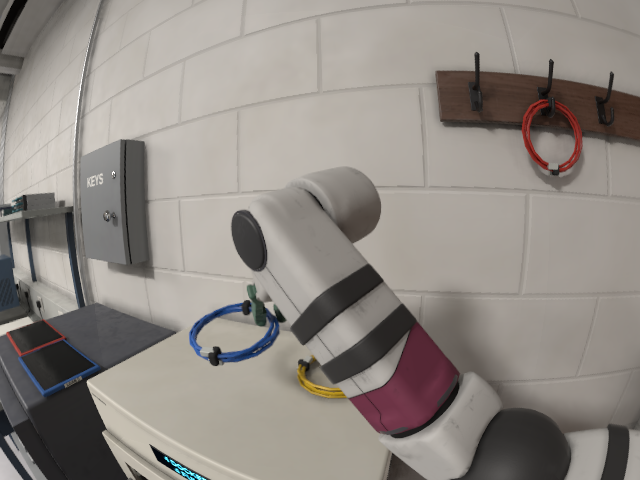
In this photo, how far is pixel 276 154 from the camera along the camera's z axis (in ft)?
1.944

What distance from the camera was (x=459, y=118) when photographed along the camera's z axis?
44.6cm

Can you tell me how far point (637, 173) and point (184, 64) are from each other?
1.140 meters

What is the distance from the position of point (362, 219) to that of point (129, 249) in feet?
2.486

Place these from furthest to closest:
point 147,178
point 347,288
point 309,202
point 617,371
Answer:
point 147,178, point 617,371, point 309,202, point 347,288

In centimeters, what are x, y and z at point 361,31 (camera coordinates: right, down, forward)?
(8.6, -43.1, 49.1)

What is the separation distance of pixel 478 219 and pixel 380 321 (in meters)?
0.415

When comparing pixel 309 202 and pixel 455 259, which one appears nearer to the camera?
pixel 309 202

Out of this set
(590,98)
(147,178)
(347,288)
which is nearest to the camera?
(347,288)

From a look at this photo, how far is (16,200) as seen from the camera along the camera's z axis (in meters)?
0.809

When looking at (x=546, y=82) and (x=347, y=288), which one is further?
(x=546, y=82)

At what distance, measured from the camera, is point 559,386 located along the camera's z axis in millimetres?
441

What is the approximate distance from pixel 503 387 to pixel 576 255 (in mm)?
318

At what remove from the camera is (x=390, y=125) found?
50.7 cm

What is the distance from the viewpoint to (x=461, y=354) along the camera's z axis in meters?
0.518

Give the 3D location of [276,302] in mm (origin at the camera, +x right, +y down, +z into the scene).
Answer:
(-29, 42, 193)

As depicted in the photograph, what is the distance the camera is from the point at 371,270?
0.588 ft

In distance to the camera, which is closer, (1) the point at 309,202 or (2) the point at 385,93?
(1) the point at 309,202

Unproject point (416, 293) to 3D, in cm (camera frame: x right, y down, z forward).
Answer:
(18.7, 10.4, 53.7)

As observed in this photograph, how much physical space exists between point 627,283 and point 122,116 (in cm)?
147.0

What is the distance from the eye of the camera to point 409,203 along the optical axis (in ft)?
1.696

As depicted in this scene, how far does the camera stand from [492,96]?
16.40 inches

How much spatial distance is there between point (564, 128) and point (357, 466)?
0.632 meters
